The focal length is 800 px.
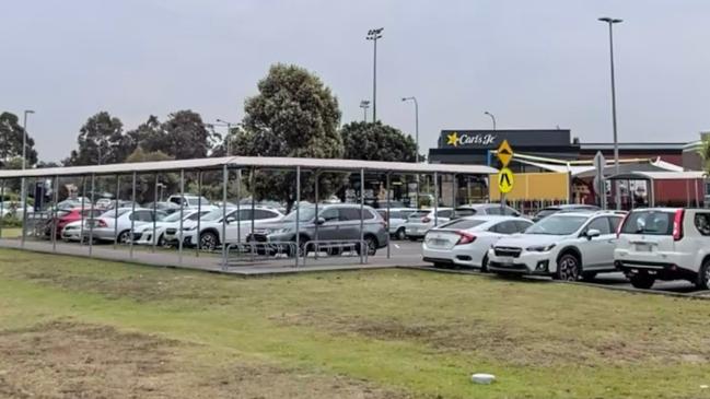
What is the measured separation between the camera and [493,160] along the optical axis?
52469 mm

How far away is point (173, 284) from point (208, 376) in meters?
9.26

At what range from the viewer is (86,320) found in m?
11.6

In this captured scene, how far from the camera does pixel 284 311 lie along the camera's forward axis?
12766mm

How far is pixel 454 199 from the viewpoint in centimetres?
2717

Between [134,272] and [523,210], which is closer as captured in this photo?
[134,272]

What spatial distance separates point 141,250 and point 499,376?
21.5 metres

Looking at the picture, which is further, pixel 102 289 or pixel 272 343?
pixel 102 289

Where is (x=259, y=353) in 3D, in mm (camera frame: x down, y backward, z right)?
(1735, -9039, -1070)

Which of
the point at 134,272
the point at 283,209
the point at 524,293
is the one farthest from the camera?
the point at 283,209

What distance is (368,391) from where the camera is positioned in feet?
23.3

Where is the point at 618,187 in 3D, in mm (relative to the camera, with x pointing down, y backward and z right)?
(-487, -32531, 10670)

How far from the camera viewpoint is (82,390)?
23.6 ft

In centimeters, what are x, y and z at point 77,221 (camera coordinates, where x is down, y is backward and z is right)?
(89, -3281, -1134)

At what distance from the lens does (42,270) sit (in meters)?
20.0

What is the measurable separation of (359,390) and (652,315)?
693 centimetres

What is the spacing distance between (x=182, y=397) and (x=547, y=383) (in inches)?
133

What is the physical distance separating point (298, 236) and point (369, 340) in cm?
1077

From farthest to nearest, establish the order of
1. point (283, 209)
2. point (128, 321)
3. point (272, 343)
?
1. point (283, 209)
2. point (128, 321)
3. point (272, 343)

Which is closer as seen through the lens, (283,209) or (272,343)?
(272,343)

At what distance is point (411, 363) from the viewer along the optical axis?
8.53 meters

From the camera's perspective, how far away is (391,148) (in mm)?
62719

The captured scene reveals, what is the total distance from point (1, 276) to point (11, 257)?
253 inches
